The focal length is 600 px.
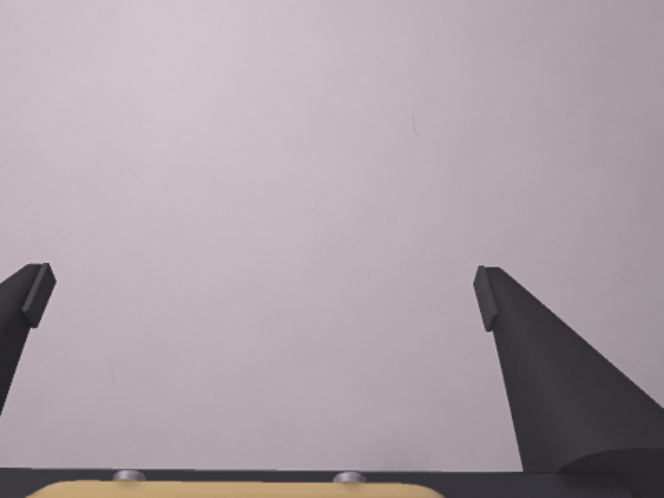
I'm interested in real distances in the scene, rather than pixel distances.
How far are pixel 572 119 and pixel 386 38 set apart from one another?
12.8cm

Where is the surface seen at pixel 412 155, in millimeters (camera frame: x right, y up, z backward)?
(52, 60, -391)

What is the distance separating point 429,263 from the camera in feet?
1.317

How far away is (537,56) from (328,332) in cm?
22.2

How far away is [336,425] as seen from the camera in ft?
1.371

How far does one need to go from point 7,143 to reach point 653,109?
416mm

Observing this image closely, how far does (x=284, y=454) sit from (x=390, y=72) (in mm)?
268

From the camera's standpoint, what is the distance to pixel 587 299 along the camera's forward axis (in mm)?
405

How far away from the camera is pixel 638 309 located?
40.7 cm

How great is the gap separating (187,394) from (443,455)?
18.3 cm

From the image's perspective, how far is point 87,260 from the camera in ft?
1.312

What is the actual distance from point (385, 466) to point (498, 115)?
9.82 inches

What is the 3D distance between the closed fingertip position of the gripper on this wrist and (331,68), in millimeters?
268

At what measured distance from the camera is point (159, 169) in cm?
39.1

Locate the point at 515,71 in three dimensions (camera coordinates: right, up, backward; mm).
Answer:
(115, 112, -383)

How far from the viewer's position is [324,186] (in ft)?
1.290

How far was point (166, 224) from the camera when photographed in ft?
1.301

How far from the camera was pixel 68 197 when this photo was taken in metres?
0.393

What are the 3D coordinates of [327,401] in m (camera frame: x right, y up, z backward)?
(-0.004, -0.106, -0.415)
